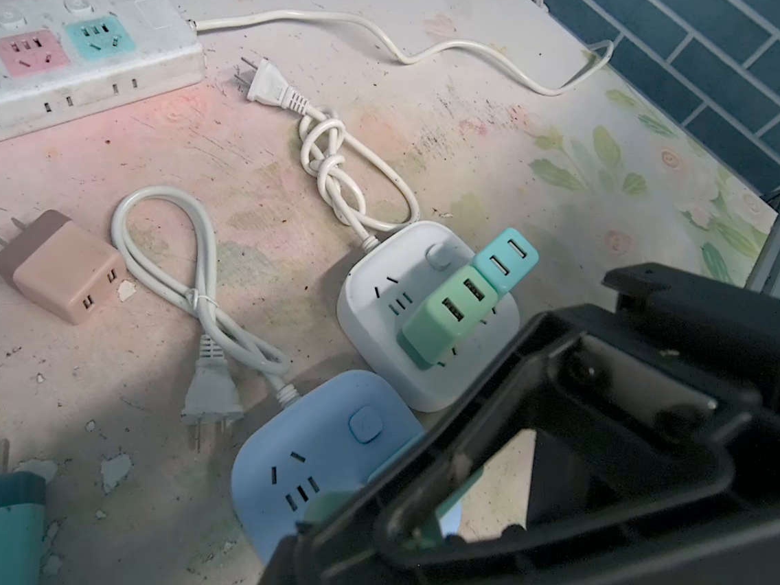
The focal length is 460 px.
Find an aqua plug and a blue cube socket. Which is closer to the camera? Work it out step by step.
Aqua plug: pixel (505, 259), depth ≈ 25.4 cm
Blue cube socket: pixel (298, 469), depth ≈ 22.0 cm
Compare the depths: 22.0 < 25.4
Closer: blue cube socket
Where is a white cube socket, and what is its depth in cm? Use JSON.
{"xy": [388, 294], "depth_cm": 27.6}
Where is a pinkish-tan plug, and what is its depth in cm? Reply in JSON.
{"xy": [59, 266], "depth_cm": 23.7}
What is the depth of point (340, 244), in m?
0.318
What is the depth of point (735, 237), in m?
0.455
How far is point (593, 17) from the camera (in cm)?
58.0
